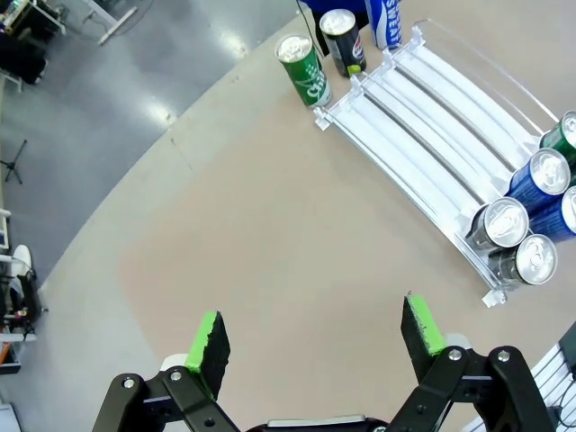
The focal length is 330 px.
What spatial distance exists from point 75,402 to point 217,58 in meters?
2.449

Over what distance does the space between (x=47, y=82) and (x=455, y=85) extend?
3843 millimetres

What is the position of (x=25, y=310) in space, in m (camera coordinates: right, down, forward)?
(-1.859, 0.643, 1.710)

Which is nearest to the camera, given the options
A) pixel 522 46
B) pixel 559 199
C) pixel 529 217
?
pixel 559 199

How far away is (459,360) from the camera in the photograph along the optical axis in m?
0.093

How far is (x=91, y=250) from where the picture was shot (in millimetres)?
1778

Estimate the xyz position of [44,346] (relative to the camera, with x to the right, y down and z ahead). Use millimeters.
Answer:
(-1793, 934, 1794)

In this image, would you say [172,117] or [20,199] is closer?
[172,117]

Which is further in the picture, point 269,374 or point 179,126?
point 179,126

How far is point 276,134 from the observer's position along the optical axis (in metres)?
0.522

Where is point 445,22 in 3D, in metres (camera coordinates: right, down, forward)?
(0.286, -0.360, 0.467)

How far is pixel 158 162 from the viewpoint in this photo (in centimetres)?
174.0

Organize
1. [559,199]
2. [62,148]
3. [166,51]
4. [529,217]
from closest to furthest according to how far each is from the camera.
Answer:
1. [559,199]
2. [529,217]
3. [166,51]
4. [62,148]

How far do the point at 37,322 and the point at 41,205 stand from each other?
36.94 inches

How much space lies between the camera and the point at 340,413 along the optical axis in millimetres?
408

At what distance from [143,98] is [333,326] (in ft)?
6.727

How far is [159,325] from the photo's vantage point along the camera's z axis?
1.727 ft

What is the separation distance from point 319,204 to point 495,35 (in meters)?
0.451

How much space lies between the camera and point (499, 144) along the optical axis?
402 millimetres

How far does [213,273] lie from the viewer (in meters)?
0.510

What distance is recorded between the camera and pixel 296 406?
0.429 metres

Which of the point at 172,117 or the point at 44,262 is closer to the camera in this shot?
the point at 172,117

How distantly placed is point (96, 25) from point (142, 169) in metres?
2.174
